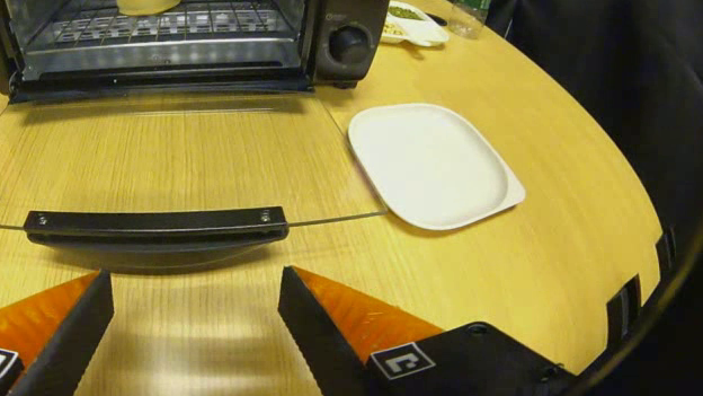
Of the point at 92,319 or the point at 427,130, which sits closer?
the point at 92,319

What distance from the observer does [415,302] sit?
21.1 cm

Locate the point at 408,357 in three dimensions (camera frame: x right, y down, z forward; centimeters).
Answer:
(2.0, 4.9, 9.0)

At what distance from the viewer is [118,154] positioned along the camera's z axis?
0.219 meters

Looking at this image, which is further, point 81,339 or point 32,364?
point 81,339

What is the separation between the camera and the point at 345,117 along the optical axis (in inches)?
12.18

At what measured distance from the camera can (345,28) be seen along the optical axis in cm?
25.6

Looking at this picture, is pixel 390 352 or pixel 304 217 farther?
pixel 304 217

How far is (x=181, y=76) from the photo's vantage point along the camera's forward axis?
24.6 centimetres

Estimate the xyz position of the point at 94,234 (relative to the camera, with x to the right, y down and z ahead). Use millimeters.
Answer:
(-114, 25, 135)

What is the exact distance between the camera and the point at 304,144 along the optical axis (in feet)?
0.905

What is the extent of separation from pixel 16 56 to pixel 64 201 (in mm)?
157

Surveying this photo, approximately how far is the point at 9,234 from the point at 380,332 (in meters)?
0.220

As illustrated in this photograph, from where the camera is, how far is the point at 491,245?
25.5 centimetres

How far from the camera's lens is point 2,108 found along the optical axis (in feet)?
0.656

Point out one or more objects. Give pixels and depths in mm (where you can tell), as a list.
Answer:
- glass door [158,159]
- small divided dish [411,24]: 447 mm
- wire rack [163,32]
- white plate [432,165]: 289 mm

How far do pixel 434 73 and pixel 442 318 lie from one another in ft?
1.003

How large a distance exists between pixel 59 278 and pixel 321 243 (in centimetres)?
15.8
